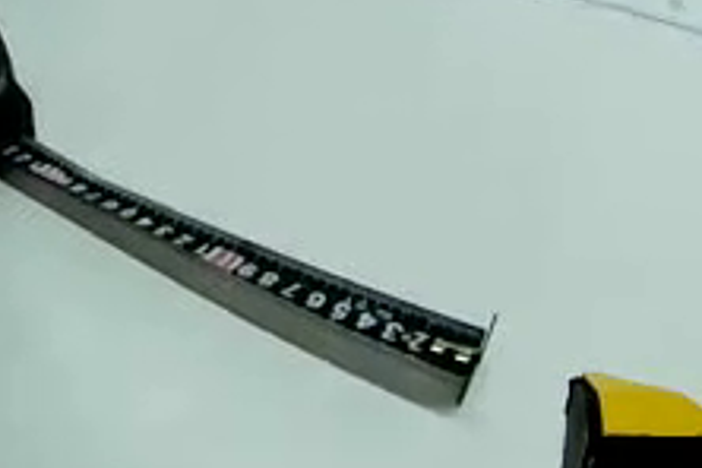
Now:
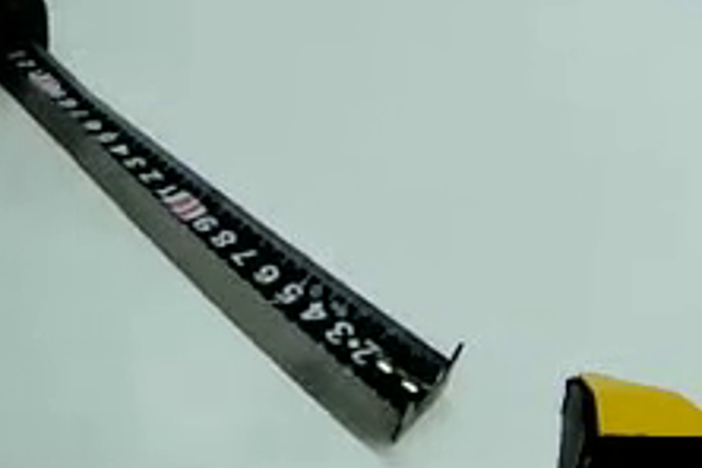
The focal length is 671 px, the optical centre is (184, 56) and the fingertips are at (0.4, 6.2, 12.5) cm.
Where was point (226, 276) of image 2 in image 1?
[279, 310]
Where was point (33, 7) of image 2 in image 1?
[18, 104]
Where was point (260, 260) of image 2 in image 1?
[306, 290]
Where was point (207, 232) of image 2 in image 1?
[252, 277]
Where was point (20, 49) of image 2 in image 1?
[12, 144]
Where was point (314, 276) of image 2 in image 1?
[356, 293]
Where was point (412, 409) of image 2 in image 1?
[472, 373]
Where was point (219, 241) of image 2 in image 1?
[266, 282]
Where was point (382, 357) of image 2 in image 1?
[432, 341]
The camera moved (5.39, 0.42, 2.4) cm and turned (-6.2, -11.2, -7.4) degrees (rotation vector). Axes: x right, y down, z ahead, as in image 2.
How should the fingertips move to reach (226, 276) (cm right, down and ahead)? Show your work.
In image 1: (279, 310)
Lens distortion: large, but it mostly cancels out here
With the camera's turn undone = (279, 310) rotated by (6.2, 11.2, 7.4) degrees = (382, 257)
Disparity in x = 382 − 226 = 156 px
Pixels from centre = 382 − 184 = 198 px
Depth = (focal length × move right − pixels from centre × move ahead) / disparity = (671 × 5.39 − 198 × 2.4) / 156 = (3616.69 − 475.2) / 156 = 3141.49 / 156 = 20.1 cm
Right of the camera ≈ 1.3 cm
Down from the camera ≈ 6.9 cm
Offset = (right, down, depth) − fingertips = (1.3, 6.9, 20.1) − (0.4, 6.2, 12.5) = (0.9, 0.7, 7.6) cm
Between the fingers? no
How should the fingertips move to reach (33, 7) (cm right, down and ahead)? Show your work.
In image 1: (18, 104)
Lens distortion: small
With the camera's turn undone = (18, 104) rotated by (6.2, 11.2, 7.4) degrees = (152, 18)
Disparity in x = 152 − 33 = 119 px
Pixels from centre = 152 − 184 = -32 px
Depth = (focal length × move right − pixels from centre × move ahead) / disparity = (671 × 5.39 − (-32) × 2.4) / 119 = (3616.69 − (-76.8)) / 119 = 3693.49 / 119 = 31.0 cm
Right of the camera ≈ -7.2 cm
Down from the camera ≈ -2.3 cm
Offset = (right, down, depth) − fingertips = (-7.2, -2.3, 31.0) − (0.4, 6.2, 12.5) = (-7.6, -8.5, 18.5) cm
Between the fingers? no
